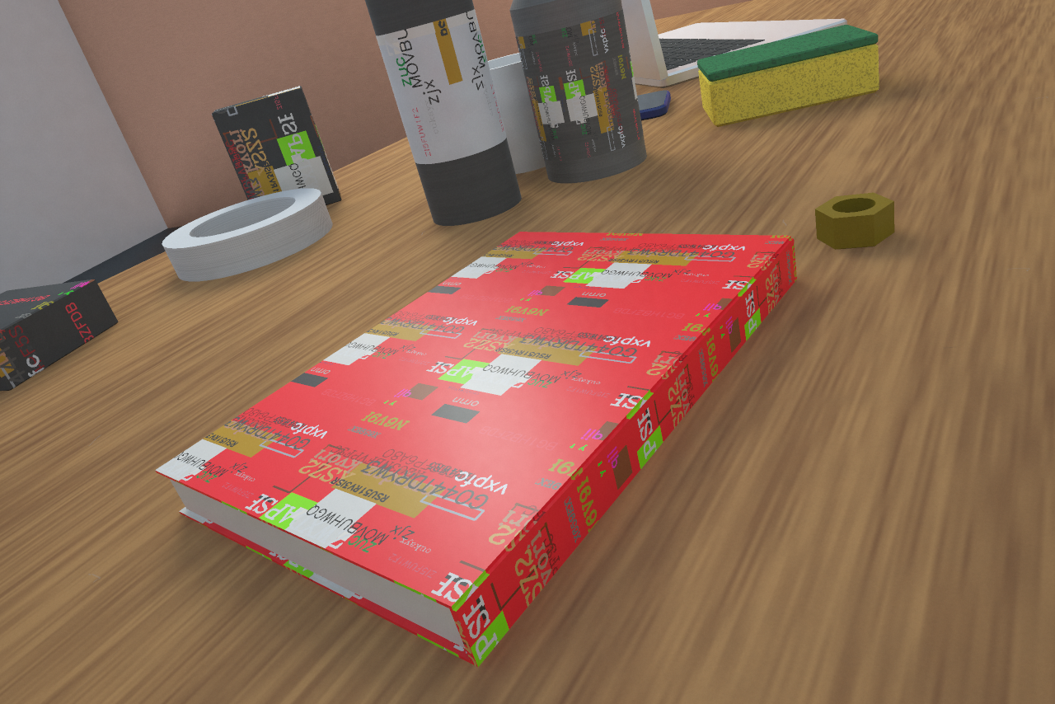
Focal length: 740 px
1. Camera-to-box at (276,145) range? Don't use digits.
Fifty-seven centimetres.
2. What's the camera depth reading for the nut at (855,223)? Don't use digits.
Twenty-nine centimetres.
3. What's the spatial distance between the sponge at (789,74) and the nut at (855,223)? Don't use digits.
Twenty-five centimetres.
